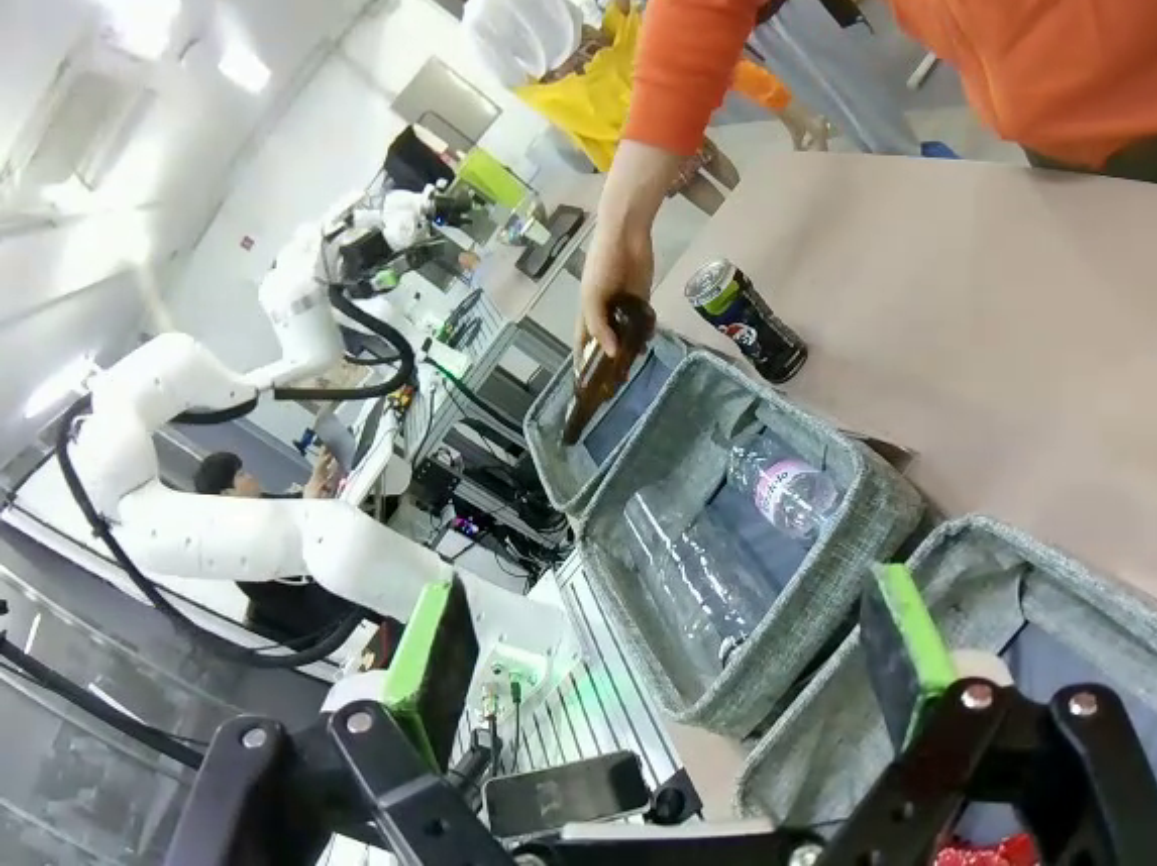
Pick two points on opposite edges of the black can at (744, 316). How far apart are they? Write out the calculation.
Physical span ≈ 14.1 cm
Edge pixels: (698, 270), (798, 370)
Span in the image = sqrt((798 - 698)^2 + (370 - 270)^2) = 141 px
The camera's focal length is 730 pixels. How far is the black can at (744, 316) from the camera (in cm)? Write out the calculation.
Distance from the camera = focal length * physical span / span in the image = 730 * 14.1 / 141 = 73.0 cm
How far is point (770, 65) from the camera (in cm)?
209.9
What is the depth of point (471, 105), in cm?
520.8
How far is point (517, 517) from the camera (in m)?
2.66
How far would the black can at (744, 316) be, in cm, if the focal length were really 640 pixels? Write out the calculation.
Distance from the camera = focal length * physical span / span in the image = 640 * 14.1 / 141 = 64.0 cm
